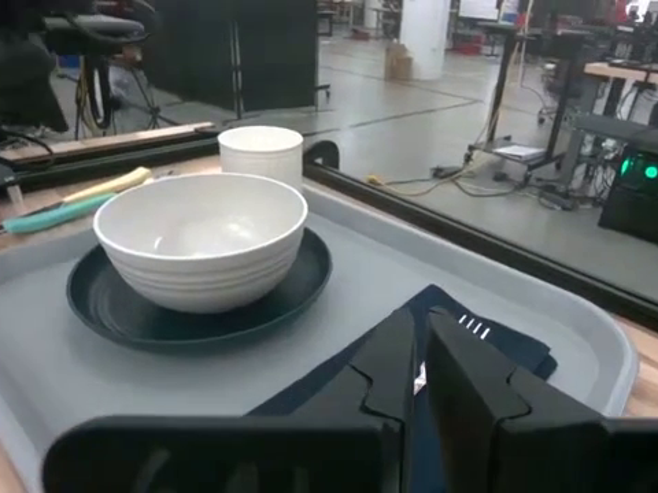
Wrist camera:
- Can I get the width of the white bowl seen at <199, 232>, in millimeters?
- 125 mm
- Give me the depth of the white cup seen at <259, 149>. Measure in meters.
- 0.438 m
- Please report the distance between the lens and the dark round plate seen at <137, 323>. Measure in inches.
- 12.5 in
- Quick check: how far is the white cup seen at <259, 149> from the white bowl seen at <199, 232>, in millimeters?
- 106 mm
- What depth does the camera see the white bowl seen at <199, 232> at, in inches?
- 15.1 in
